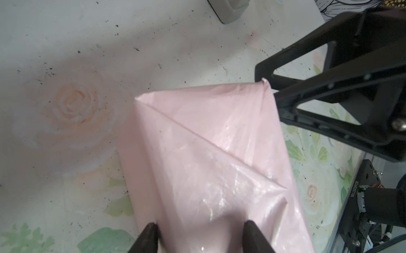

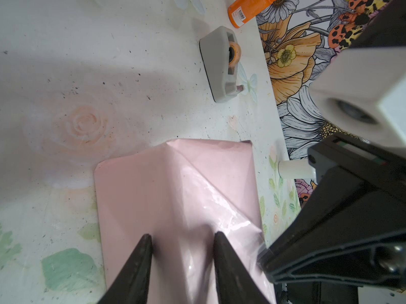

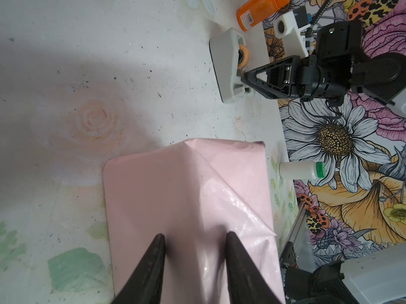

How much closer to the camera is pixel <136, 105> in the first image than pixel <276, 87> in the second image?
55.7 centimetres

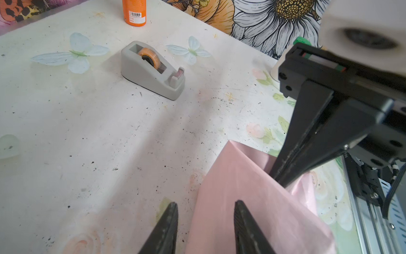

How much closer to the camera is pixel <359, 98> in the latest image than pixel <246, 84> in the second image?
35.6 centimetres

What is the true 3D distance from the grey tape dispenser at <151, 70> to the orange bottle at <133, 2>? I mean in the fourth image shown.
19.6 centimetres

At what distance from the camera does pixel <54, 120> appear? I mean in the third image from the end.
14.5 centimetres

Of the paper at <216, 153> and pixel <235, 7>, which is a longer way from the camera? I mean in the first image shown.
pixel <235, 7>

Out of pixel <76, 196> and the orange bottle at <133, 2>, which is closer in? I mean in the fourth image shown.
pixel <76, 196>

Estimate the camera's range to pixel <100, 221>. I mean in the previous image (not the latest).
16.3 centimetres

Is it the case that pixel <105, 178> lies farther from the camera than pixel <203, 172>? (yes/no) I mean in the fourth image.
no

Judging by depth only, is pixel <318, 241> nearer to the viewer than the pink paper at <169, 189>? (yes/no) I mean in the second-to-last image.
no

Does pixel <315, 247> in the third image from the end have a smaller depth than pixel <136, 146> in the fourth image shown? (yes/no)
yes

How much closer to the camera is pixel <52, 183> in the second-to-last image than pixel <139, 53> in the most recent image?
14.5 centimetres

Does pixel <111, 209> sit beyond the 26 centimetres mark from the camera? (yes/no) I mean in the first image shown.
no

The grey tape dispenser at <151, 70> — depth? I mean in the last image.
28.9 centimetres

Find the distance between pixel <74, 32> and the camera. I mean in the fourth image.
33.8 centimetres

